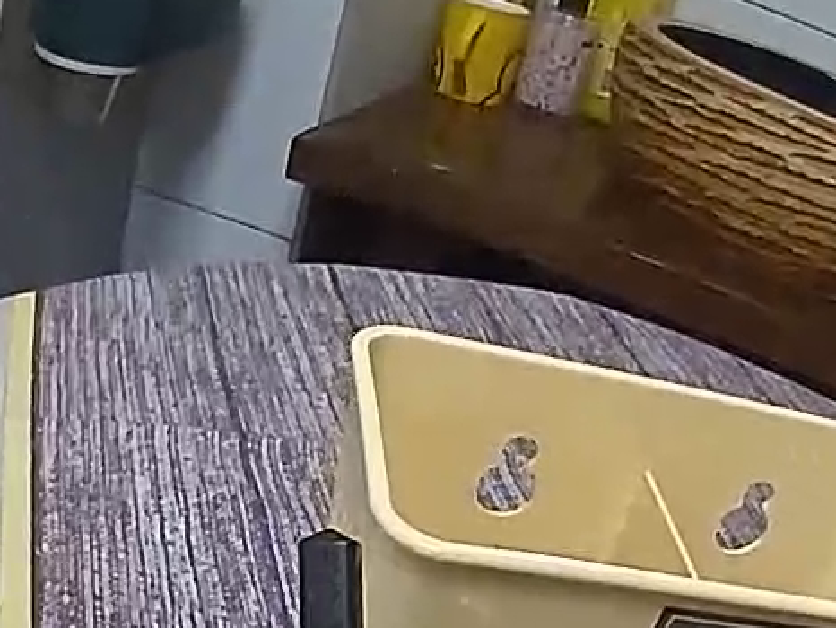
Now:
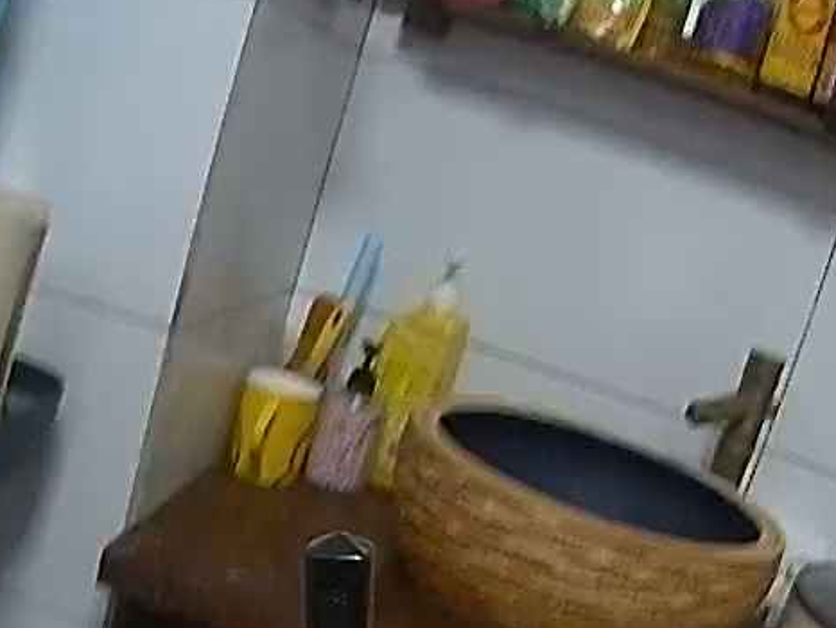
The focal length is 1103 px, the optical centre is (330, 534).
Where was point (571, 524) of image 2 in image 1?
[806, 121]
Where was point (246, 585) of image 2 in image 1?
[454, 175]
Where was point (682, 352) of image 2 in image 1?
out of view
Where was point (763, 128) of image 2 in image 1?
out of view
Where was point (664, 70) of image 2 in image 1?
out of view
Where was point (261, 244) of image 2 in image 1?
out of view
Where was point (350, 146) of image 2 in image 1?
out of view
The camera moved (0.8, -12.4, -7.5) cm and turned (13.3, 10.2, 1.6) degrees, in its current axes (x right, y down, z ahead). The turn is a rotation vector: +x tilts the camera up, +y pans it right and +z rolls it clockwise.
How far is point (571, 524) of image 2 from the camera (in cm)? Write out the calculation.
Match in image 1: (806, 121)
Lens distortion: too large to triangulate
Depth: about 86.8 cm
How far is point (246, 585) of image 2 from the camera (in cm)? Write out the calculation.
Match in image 1: (454, 175)
Lens distortion: too large to triangulate
Depth: about 94.2 cm
